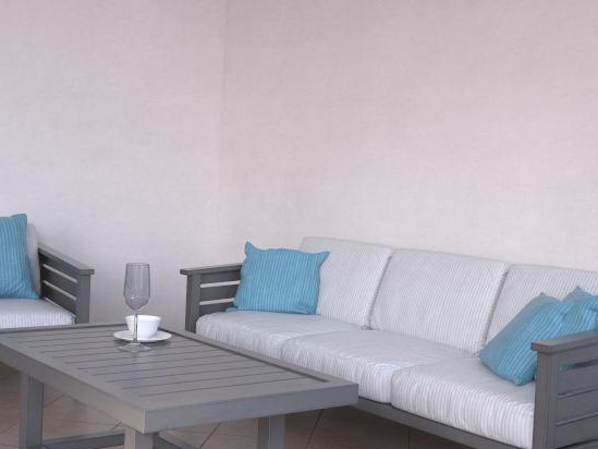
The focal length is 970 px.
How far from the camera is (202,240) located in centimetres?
585

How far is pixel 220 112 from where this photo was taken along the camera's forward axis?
587 centimetres

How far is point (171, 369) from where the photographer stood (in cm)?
291

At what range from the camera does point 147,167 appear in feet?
18.3

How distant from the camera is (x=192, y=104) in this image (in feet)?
18.8

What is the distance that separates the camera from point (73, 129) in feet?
17.4

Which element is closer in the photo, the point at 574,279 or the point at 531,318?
the point at 531,318

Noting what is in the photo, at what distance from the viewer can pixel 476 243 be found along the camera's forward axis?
14.0ft

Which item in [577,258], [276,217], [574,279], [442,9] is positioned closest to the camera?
[574,279]

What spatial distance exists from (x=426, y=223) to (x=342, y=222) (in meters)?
0.60

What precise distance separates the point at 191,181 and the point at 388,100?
5.10 feet

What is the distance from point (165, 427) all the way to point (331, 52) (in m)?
3.02

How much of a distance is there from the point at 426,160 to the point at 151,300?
2.01 m

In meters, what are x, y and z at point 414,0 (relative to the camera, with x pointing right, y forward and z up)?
(0.54, 4.57, 1.06)

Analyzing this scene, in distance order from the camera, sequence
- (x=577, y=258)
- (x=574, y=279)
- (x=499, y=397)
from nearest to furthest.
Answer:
(x=499, y=397), (x=574, y=279), (x=577, y=258)

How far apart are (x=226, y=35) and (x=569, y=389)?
3513mm

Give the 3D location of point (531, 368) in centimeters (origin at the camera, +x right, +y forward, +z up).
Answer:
(77, 324, -48)

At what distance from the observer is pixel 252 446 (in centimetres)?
380

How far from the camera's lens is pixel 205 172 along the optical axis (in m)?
5.83

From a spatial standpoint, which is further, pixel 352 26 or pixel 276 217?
pixel 276 217

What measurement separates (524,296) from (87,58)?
284 cm

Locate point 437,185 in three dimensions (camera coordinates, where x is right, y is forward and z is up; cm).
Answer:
(63, 445, 18)

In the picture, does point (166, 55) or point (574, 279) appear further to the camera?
point (166, 55)
